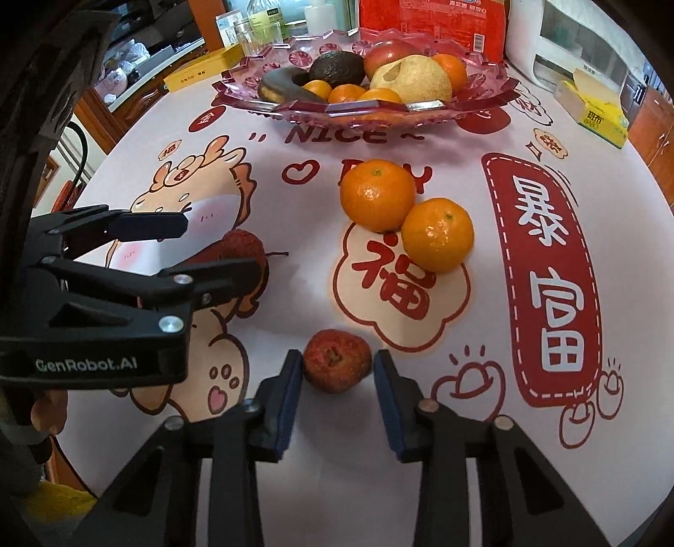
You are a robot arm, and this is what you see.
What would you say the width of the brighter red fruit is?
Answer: 31 mm
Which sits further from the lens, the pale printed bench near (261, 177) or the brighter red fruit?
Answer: the pale printed bench
